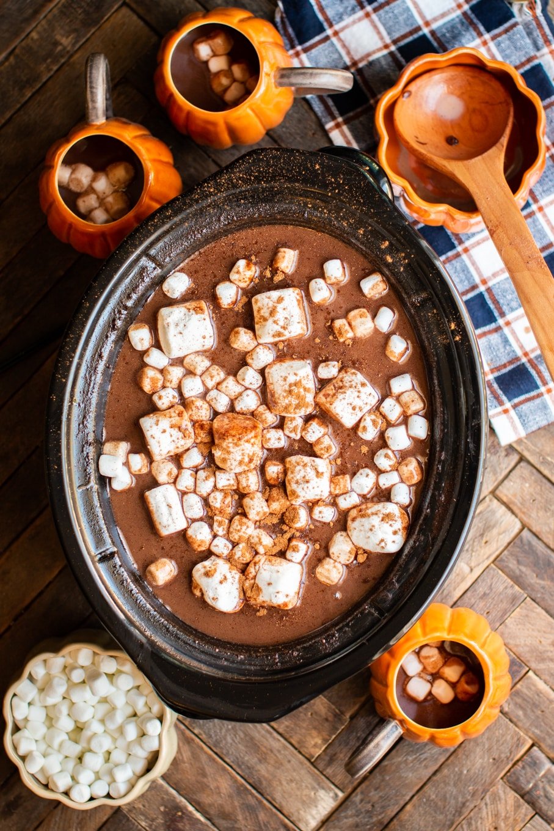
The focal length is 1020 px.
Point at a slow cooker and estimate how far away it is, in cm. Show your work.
Location: (84, 397)
Edge pixels: (221, 717), (312, 152)
Apparent span = √((312 − 221)² + (717 − 152)²) = 572 px
True span ≈ 33.0 cm
Distance = focal length × true span ÷ apparent span = 1020 × 33.0 ÷ 572 = 58.8 cm
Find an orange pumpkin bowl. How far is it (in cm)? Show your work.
Location: (440, 188)
Edge pixels: (400, 198), (531, 90)
Apparent span = √((531 − 400)² + (198 − 90)²) = 170 px
True span ≈ 10.9 cm
Distance = focal length × true span ÷ apparent span = 1020 × 10.9 ÷ 170 = 65.4 cm
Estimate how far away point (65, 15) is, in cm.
70.7
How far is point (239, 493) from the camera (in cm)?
60.5
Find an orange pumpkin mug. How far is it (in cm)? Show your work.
Location: (233, 77)
Edge pixels: (155, 73), (351, 85)
Apparent span = √((351 − 155)² + (85 − 73)²) = 196 px
True span ≈ 12.6 cm
Distance = focal length × true span ÷ apparent span = 1020 × 12.6 ÷ 196 = 65.6 cm
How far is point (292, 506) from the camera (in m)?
0.60
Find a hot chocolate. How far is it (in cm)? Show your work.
Location: (266, 434)
Edge pixels: (242, 641), (289, 228)
Apparent span = √((289 − 242)² + (641 − 228)²) = 416 px
True span ≈ 24.4 cm
Distance = focal length × true span ÷ apparent span = 1020 × 24.4 ÷ 416 = 59.8 cm
